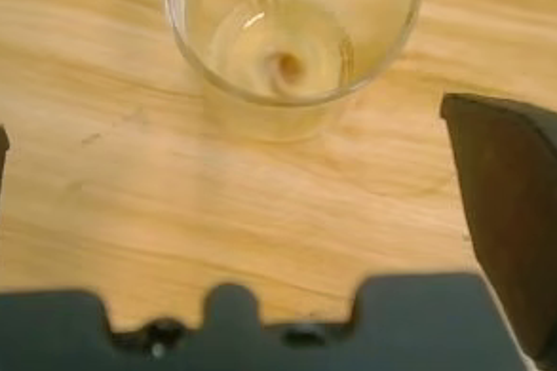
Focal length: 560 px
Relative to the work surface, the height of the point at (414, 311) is 17.7 cm.
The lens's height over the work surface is 23.4 cm.
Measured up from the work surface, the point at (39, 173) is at 0.0 cm.
